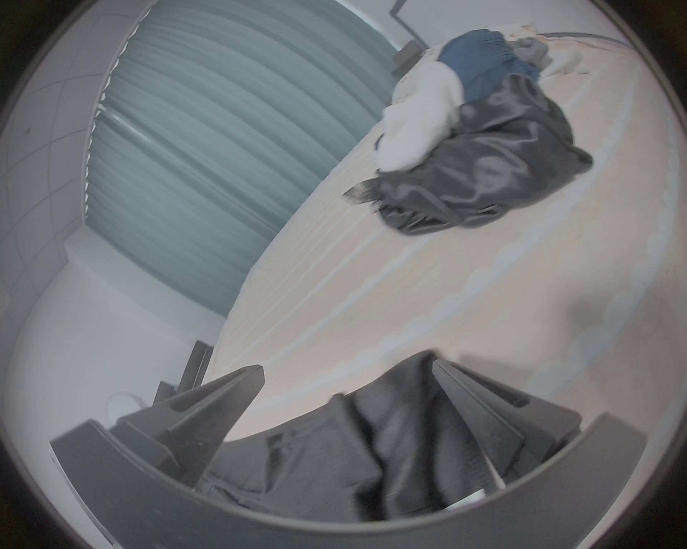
Point (x=234, y=133) is more remote from the camera than point (x=330, y=241) by 0.635 metres.
With point (x=330, y=231) set to zero depth, point (x=279, y=274) sits at 0.148 metres.
Taking depth into account, point (x=392, y=228) and point (x=330, y=231) are 0.201 metres apart.
Compared with point (x=421, y=183), point (x=341, y=224) is farther from the lens by 0.216 metres.
Point (x=392, y=228) lies at roughly 0.232 metres from the camera.
Point (x=330, y=241) and point (x=234, y=133) sit about 1.367 metres from each other.
In the real scene, point (x=421, y=183) and point (x=341, y=224) are separated by 0.231 metres, point to point.
